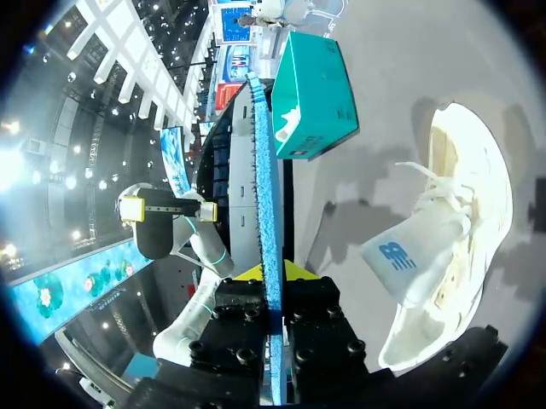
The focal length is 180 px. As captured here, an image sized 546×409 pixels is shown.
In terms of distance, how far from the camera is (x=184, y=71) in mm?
5768

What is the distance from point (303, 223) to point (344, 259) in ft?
1.258

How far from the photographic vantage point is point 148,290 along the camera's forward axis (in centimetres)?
500.1

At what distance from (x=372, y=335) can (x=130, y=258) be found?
22.101ft

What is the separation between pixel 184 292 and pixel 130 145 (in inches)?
226.46

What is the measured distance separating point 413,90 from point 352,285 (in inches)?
17.14

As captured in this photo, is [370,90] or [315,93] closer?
[370,90]

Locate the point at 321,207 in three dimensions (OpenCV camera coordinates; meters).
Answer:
(0.151, 0.038, 0.604)

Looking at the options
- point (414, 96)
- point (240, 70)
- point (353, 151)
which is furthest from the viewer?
point (240, 70)

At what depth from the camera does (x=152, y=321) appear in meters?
4.632

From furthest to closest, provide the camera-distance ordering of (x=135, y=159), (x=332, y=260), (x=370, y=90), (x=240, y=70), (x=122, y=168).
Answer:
(x=240, y=70), (x=135, y=159), (x=122, y=168), (x=332, y=260), (x=370, y=90)

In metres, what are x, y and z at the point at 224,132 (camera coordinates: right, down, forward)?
(-0.802, -0.984, 2.594)

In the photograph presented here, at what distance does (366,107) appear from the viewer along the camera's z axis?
31.5 cm

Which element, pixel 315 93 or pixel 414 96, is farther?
pixel 315 93

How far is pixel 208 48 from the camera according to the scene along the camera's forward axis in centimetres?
584.1

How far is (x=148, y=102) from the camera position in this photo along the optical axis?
4807 millimetres

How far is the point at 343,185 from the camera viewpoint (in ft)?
1.472

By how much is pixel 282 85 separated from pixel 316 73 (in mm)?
321

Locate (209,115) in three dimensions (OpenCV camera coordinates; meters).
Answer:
(-2.649, -3.180, 6.277)

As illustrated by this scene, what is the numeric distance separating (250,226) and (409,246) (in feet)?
8.474

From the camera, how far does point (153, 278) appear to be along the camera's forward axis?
17.731ft

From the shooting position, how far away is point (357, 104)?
0.345m

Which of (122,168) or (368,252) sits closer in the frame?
(368,252)
